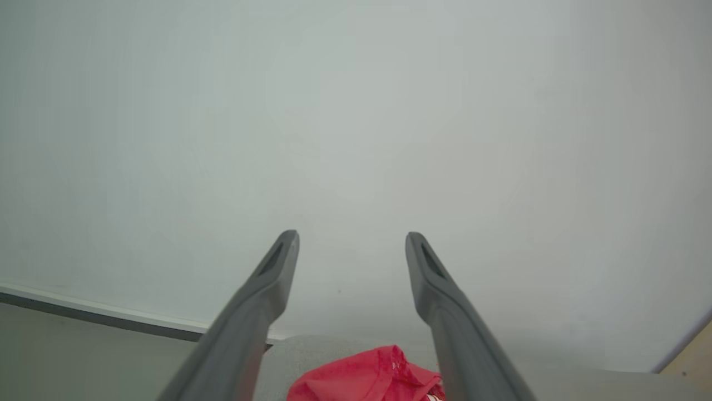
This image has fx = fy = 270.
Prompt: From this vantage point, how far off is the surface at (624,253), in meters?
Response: 0.61

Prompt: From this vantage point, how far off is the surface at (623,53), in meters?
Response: 0.46

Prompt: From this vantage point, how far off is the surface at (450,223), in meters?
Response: 0.60

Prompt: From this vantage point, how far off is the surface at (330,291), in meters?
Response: 0.67

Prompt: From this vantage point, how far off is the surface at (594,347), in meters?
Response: 0.75

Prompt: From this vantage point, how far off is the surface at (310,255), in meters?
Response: 0.63

